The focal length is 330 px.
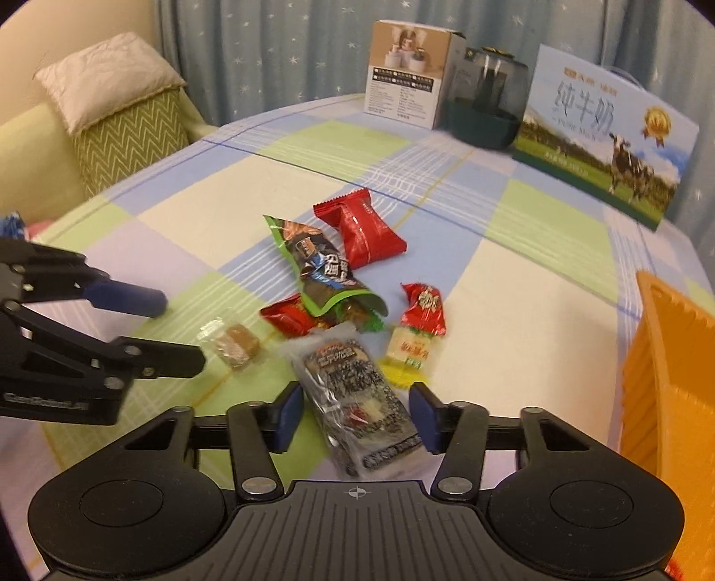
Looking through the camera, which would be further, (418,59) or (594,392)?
(418,59)

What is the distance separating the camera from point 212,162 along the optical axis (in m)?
0.360

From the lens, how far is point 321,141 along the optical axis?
1.350 ft

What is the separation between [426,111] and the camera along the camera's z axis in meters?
0.476

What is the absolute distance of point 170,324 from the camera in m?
0.195

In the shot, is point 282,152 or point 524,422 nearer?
point 524,422

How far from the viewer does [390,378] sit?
0.576ft

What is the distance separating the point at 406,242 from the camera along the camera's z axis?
268mm

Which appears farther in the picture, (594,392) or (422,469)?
(594,392)

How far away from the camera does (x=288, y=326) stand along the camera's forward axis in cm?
18.1

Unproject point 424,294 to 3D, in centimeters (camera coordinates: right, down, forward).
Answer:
(4.1, -0.9, 20.3)

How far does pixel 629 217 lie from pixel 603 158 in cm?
10.1

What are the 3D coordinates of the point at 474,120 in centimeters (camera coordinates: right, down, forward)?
(18.0, -28.8, 43.1)

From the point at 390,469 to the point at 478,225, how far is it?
0.797 ft

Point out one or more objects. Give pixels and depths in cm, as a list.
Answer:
- sofa cushion (112, 116): 68.5 cm

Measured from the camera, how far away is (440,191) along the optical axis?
333 millimetres

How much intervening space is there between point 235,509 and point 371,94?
611mm

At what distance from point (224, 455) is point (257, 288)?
0.387ft
